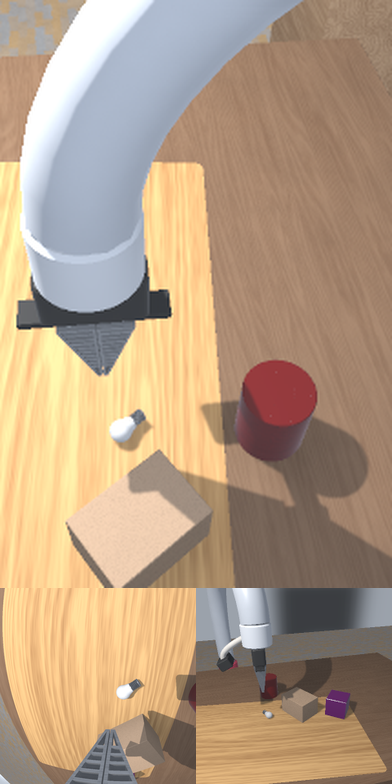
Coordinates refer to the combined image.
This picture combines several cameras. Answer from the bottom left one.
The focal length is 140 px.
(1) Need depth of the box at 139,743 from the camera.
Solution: 153 mm or so.
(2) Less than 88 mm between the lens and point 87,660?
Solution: Nope
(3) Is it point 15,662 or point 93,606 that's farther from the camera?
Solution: Point 15,662.
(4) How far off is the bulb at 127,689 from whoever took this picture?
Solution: Roughly 170 mm.
